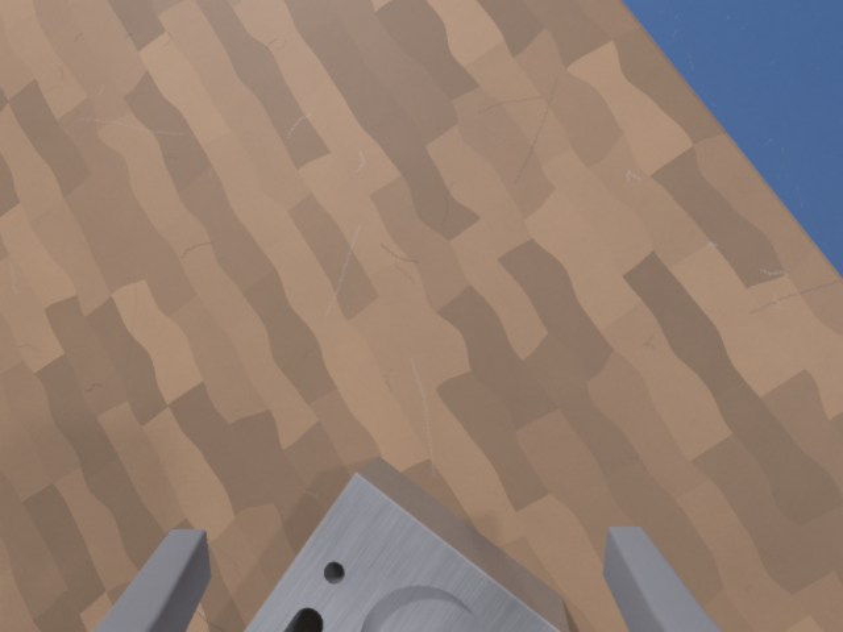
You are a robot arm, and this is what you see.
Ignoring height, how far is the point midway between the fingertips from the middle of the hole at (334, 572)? Approx. 3 cm
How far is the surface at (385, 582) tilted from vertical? Approx. 90°
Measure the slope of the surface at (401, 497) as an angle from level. Approx. 90°
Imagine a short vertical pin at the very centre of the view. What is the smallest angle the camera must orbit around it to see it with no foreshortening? Approx. 80°
